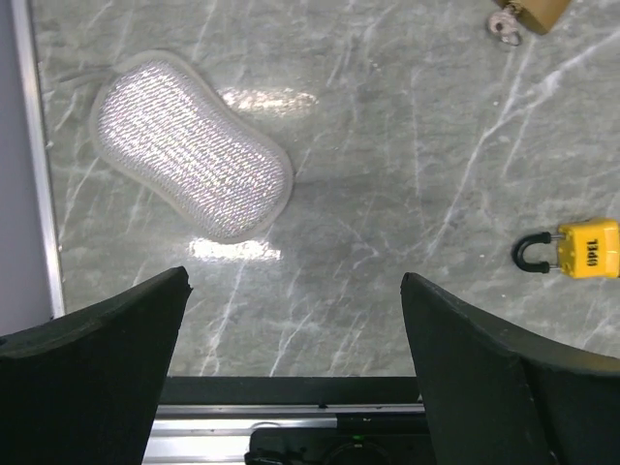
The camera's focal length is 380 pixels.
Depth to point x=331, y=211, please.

31.2 cm, roughly.

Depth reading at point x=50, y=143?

About 28.9 cm.

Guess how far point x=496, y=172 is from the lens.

Point x=496, y=172 sits about 31.2 cm away.

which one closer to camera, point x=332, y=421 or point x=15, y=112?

Going with point x=15, y=112.

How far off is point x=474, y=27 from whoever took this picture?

It's about 28.6 cm away.

